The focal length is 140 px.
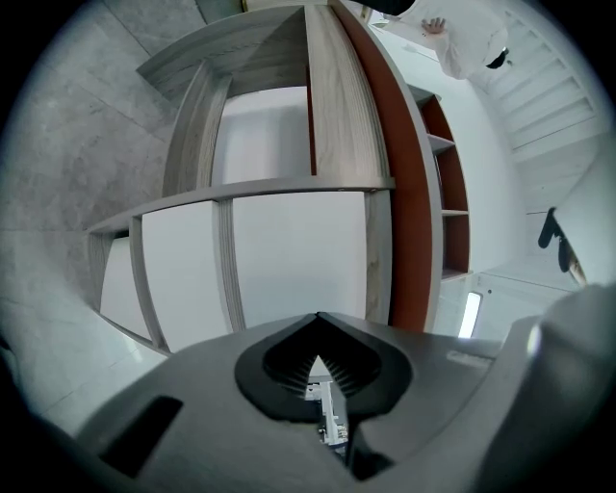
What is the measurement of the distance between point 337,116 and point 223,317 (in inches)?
8.60

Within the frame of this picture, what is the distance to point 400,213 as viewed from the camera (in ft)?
0.363

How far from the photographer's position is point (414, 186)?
8.9 centimetres

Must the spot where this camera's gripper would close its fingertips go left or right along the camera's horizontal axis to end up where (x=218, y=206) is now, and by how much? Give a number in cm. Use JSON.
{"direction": "left", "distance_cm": 8.8}

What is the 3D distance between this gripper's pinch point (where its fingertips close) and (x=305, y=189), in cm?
9.7

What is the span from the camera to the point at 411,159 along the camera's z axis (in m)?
0.087

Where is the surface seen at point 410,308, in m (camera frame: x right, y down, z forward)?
(0.079, 0.051, 0.096)

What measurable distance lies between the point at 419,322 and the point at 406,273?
4.0cm

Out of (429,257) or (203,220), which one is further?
(203,220)

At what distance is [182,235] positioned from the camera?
0.351 feet

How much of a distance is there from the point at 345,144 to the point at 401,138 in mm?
49

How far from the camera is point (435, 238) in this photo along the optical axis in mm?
75

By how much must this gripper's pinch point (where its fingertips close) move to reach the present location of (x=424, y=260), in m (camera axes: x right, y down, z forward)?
(0.069, -0.043, -0.026)

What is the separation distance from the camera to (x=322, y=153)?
10.7 centimetres

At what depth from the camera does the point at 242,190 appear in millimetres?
105

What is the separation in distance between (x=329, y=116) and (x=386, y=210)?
10.0 centimetres

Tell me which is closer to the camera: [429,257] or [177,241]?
[429,257]

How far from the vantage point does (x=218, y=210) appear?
0.360ft

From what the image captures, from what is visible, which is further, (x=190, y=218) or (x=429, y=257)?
(x=190, y=218)

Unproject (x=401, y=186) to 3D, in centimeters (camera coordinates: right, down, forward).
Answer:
(7.5, -4.9, 10.4)

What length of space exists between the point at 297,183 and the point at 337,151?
4.4 cm

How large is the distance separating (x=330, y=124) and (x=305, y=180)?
0.197 ft

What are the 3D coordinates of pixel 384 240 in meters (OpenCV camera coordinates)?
(0.064, -0.004, 0.119)

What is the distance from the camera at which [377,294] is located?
12.1 cm
